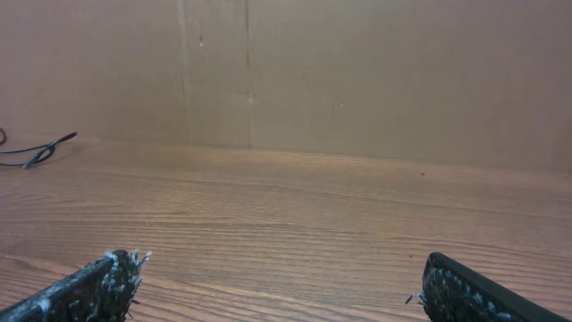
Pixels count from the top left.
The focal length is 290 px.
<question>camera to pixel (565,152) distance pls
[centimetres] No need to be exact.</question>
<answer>approx. 57 cm</answer>
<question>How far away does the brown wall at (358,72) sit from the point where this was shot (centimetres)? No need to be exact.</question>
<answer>approx. 57 cm</answer>
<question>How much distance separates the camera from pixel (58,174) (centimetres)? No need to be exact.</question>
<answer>approx. 54 cm</answer>
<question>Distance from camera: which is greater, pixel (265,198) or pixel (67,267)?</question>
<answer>pixel (265,198)</answer>
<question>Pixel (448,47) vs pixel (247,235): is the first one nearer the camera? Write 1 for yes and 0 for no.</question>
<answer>0</answer>
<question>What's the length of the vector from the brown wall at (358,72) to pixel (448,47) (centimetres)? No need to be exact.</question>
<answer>approx. 16 cm</answer>
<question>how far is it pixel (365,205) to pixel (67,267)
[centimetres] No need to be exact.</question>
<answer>approx. 41 cm</answer>
